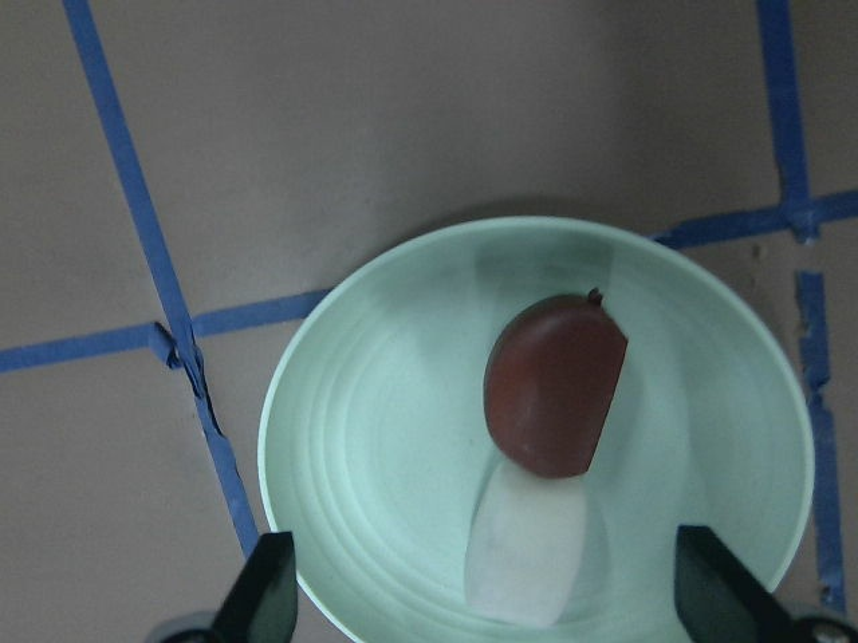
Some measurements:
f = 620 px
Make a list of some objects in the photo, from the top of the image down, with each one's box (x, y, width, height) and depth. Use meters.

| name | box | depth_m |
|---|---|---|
| light green bowl | [259, 217, 553, 426] | 0.250 |
| white plastic object | [464, 458, 123, 170] | 0.228 |

